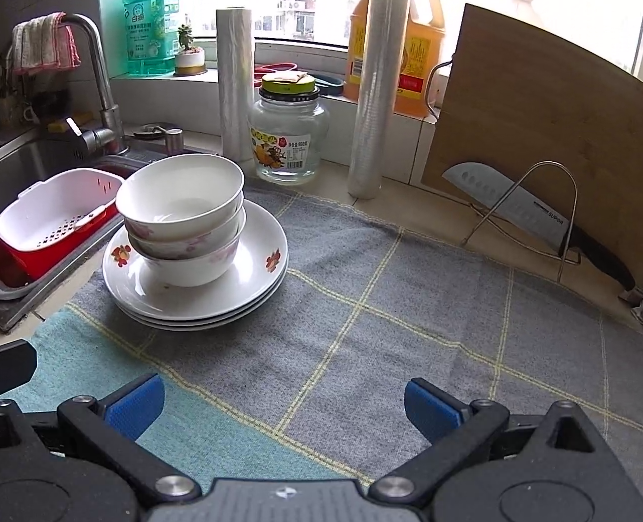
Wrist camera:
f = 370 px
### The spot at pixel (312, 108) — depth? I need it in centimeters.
49 cm

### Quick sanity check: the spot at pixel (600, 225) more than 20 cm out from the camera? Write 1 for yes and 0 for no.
1

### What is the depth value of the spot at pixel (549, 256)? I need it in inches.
17 in

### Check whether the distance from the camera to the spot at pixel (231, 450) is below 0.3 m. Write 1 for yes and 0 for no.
1

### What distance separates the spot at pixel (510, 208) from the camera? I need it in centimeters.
42 cm

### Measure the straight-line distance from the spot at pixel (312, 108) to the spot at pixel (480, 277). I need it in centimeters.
31 cm

